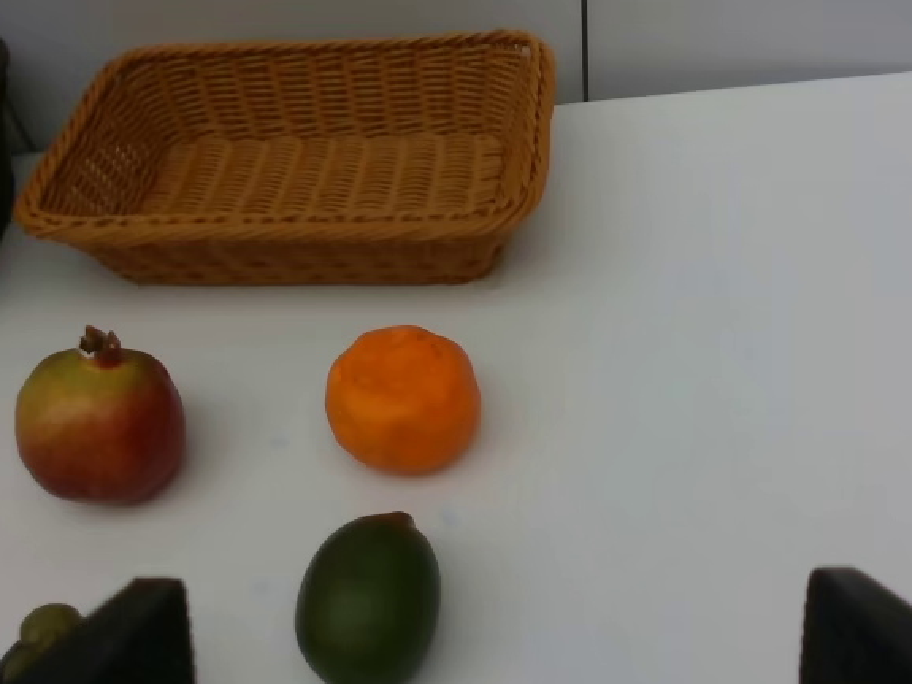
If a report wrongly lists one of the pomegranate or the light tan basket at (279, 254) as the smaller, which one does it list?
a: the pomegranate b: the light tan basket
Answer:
b
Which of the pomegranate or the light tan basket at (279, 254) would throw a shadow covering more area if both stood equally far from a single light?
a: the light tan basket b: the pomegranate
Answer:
a
